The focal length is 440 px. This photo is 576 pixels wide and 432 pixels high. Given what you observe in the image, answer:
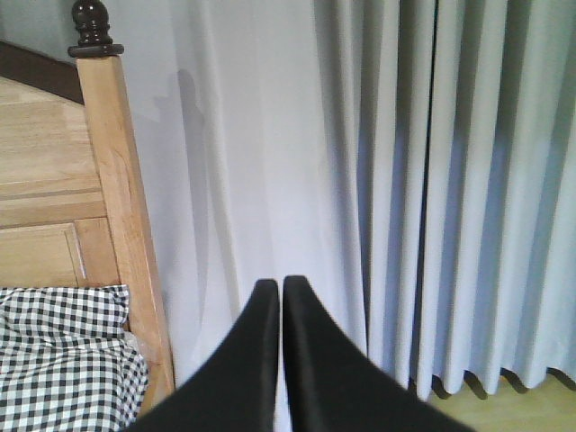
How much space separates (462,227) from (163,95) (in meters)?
0.79

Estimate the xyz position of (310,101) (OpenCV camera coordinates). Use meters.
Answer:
(0.066, -0.199, 0.933)

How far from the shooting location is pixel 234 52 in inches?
34.91

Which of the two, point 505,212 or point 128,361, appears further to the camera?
point 505,212

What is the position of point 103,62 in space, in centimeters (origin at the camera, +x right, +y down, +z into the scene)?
(-29.8, -22.7, 76.1)

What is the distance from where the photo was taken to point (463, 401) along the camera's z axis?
1.32 metres

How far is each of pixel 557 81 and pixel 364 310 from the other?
2.415 ft

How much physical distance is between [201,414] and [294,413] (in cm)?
3.8

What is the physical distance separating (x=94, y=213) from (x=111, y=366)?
27.9 centimetres

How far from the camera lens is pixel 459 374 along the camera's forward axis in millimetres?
1299

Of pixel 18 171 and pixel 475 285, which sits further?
pixel 475 285

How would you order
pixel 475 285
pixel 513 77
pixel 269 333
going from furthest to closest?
pixel 475 285 → pixel 513 77 → pixel 269 333

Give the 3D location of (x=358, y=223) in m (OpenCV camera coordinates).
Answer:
(0.194, 0.066, 1.093)

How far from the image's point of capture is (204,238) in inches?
39.43

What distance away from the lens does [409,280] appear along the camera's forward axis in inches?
46.11

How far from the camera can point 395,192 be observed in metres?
1.13

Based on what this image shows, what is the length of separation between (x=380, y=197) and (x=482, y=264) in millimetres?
383

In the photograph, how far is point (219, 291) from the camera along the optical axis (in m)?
1.00

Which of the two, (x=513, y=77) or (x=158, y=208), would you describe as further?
(x=513, y=77)

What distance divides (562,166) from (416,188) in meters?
0.37

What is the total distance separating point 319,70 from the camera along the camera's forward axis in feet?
3.11

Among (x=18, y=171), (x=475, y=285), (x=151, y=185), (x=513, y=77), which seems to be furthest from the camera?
(x=475, y=285)

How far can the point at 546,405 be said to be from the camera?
1290mm
